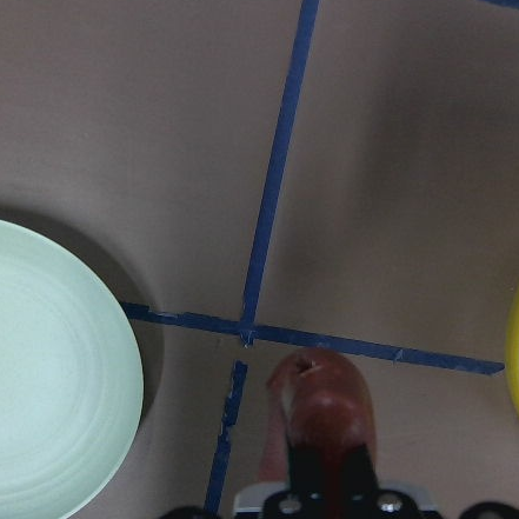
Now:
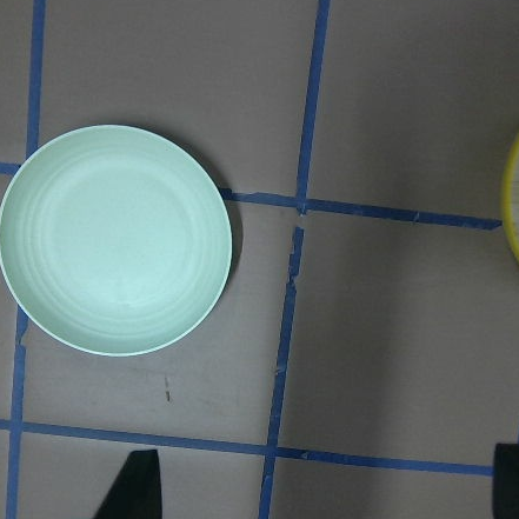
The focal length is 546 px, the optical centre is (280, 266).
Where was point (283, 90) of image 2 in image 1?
[231, 174]
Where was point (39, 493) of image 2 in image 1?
out of view
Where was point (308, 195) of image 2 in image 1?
[257, 320]
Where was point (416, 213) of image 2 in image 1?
[398, 350]
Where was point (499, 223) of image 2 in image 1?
[501, 367]
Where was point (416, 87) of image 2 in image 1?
[412, 186]
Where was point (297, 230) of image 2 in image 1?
[238, 365]
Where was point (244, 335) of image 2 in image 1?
[154, 503]
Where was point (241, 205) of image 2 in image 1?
[163, 328]
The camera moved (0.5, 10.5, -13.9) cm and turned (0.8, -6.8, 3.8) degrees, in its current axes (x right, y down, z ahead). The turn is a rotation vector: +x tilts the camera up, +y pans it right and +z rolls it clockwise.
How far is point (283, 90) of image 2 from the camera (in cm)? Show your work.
Same point in image 1: (231, 174)
Lens distortion: small
With the camera's turn undone = (231, 174) rotated by (-0.8, 6.8, -3.8) degrees = (290, 183)
Shift in y = 183 - 90 = 93 px
Pixels from centre = 183 - 266 = -83 px
Depth = (focal length · move down - pixels from centre · move ahead) / shift = (546 · 10.5 - (-83) · (-13.9)) / 93 = (5733 - 1153.7) / 93 = 4579.3 / 93 = 49.2 cm
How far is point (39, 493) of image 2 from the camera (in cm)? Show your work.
Same point in image 1: out of view, so can't triangulate
Estimated depth ≈ 52.8 cm
